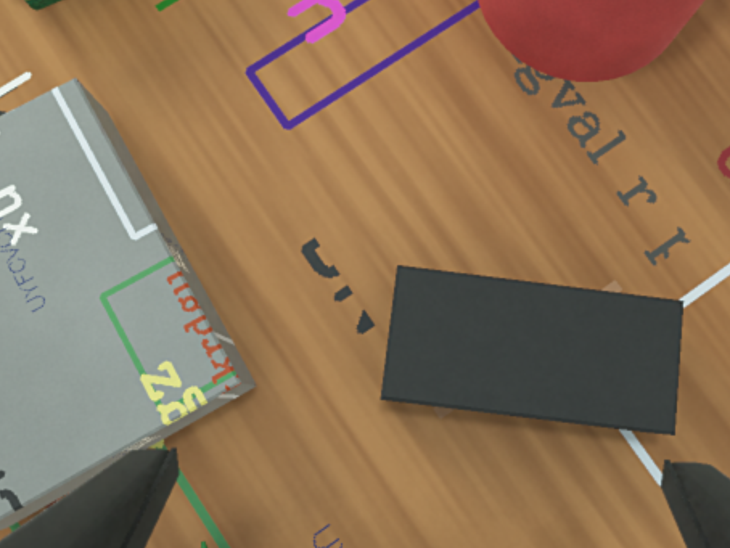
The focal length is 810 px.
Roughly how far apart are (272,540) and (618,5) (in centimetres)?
17.3

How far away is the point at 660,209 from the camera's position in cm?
24.7

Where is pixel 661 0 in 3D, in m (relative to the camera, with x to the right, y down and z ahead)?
(0.075, -0.069, 0.203)

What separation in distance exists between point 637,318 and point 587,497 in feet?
0.18

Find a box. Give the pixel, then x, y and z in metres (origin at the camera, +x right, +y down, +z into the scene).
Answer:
(41,312), at (-0.084, 0.010, 0.216)

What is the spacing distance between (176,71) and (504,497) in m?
0.16

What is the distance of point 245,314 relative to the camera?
244mm

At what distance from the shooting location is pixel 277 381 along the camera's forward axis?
0.24 meters

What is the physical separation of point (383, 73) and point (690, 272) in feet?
0.37

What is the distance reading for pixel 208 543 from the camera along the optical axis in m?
0.23

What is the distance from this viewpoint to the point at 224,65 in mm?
257

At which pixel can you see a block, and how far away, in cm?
(534,351), 21.5 cm

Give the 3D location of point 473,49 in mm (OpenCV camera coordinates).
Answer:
(34, -71, 256)

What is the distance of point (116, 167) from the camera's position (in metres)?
0.22

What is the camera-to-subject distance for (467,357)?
0.707ft

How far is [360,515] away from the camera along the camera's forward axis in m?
0.23
